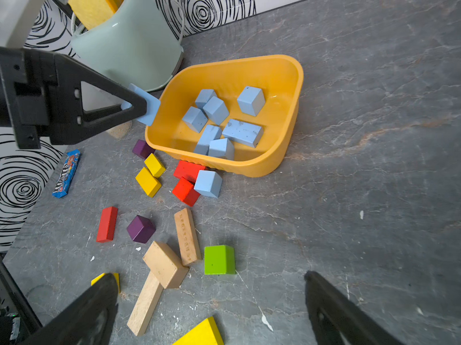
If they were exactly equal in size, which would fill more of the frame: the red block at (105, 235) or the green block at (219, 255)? the green block
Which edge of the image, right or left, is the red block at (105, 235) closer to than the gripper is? left
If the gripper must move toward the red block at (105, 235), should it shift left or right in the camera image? left
